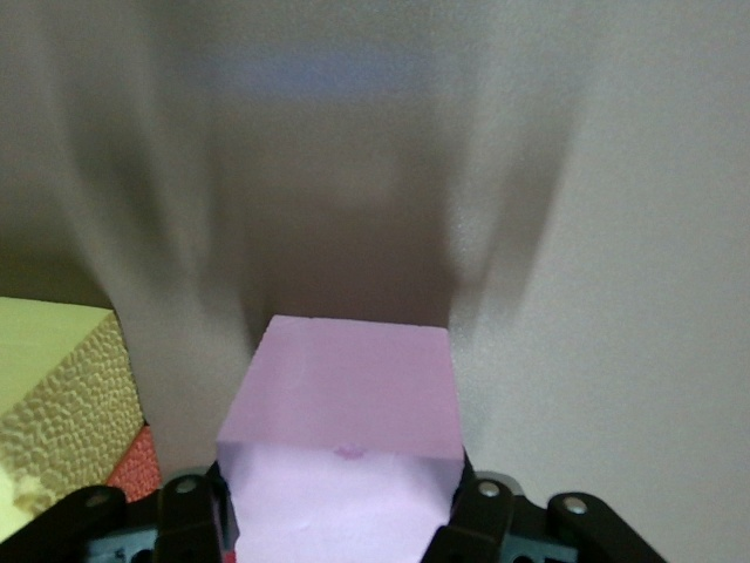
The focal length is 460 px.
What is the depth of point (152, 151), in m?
0.134
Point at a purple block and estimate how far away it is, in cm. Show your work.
Location: (342, 450)
Opposite edges: (218, 439), (461, 439)
Size in pixels = 461 − 218 = 243 px
Actual size ≈ 5.9 cm
Distance from the camera = focal length × actual size ÷ size in pixels = 460 × 5.9 ÷ 243 = 11.2 cm
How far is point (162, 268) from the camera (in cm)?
15.3
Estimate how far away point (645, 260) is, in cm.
14.3
